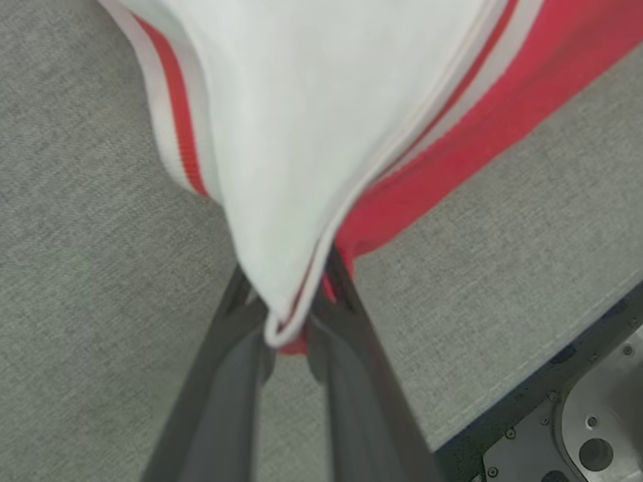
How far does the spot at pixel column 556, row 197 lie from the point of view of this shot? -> 169 mm
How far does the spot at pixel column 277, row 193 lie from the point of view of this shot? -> 97 mm
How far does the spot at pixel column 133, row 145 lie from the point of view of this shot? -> 137 mm
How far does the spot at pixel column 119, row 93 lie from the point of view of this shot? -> 134 mm
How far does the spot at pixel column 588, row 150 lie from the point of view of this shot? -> 169 mm
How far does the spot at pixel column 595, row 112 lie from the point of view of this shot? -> 167 mm
